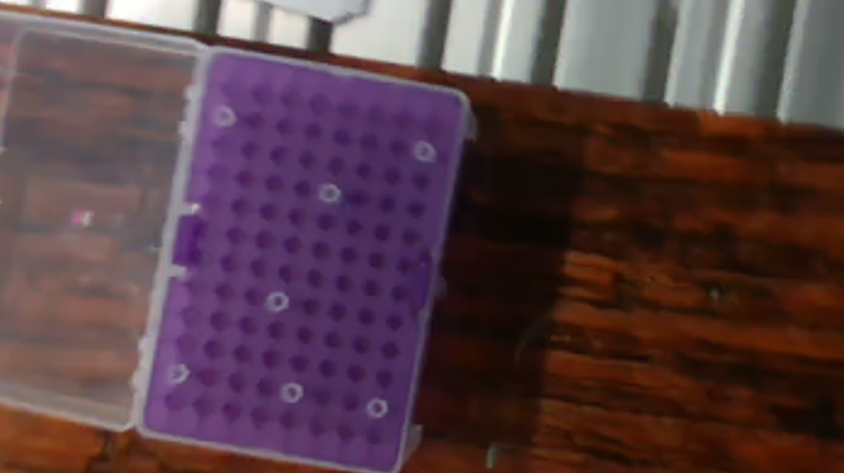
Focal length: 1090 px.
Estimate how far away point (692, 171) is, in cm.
38.3
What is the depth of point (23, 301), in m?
0.38
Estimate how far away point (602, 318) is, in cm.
38.3
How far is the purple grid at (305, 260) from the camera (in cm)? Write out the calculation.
True span ≈ 12.0 cm
Edges: (269, 455), (341, 74)
Span in the image = √((341 - 269)² + (455 - 74)²) = 388 px
Depth = focal length × true span / span in the image = 1090 × 12.0 / 388 = 33.7 cm
